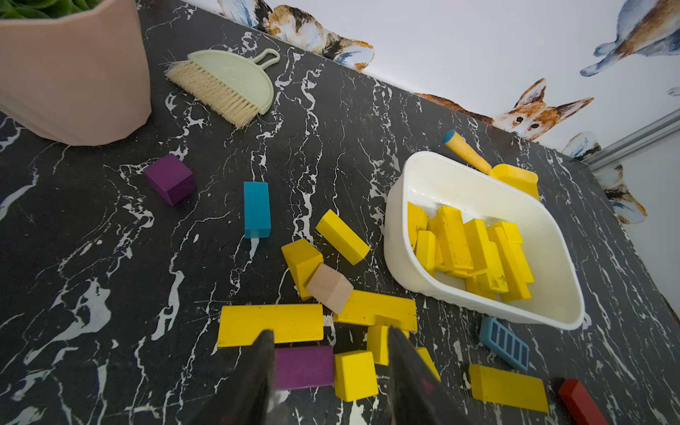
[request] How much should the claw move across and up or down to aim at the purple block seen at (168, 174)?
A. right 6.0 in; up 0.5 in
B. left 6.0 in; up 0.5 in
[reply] B.
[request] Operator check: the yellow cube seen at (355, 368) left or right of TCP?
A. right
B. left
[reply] A.
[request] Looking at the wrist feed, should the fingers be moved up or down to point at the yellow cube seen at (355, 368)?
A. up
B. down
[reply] B.
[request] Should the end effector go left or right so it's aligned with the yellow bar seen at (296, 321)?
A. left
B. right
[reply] A.
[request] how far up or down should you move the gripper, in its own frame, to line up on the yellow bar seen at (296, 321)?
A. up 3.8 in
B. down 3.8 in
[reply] B.
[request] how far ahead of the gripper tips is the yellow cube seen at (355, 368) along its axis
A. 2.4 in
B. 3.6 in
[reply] A.
